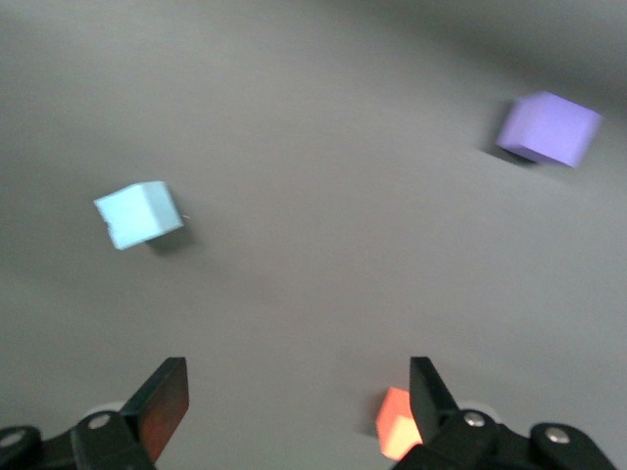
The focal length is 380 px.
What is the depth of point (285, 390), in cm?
53.9
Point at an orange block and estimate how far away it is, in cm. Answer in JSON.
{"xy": [398, 423], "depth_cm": 47.8}
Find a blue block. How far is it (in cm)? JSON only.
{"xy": [138, 214], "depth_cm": 43.2}
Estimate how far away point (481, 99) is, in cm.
45.2
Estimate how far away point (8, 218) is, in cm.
49.6
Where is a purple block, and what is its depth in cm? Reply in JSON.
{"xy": [550, 128], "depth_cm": 40.2}
